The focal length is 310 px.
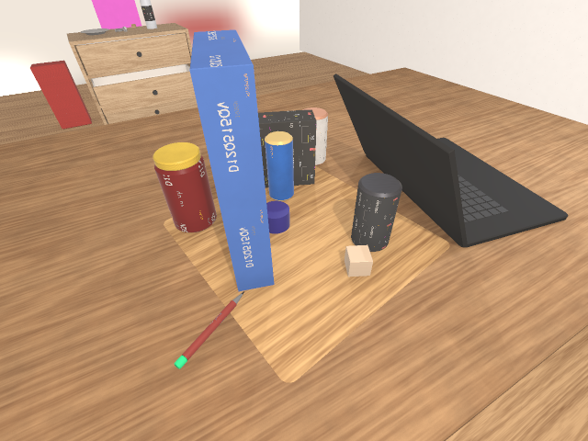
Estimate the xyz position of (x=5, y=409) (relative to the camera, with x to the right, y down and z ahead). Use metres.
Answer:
(-0.331, 0.216, 0.352)

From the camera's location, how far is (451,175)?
1.332ft

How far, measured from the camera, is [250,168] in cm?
34.1

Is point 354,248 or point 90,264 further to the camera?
point 90,264

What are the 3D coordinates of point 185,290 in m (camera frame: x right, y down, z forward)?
(-0.168, 0.108, 0.474)

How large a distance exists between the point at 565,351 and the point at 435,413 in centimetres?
123.7

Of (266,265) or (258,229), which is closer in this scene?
(258,229)

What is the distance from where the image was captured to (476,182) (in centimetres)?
66.5

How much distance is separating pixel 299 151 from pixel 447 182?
303 millimetres

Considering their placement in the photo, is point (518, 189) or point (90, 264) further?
point (518, 189)

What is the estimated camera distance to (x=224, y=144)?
317 mm

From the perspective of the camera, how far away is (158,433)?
33.1cm

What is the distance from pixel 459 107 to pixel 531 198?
0.531 meters

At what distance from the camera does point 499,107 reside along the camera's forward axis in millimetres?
1017

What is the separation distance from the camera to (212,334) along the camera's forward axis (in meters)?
0.417

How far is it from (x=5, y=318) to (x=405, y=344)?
0.562 metres

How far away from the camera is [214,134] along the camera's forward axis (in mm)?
308
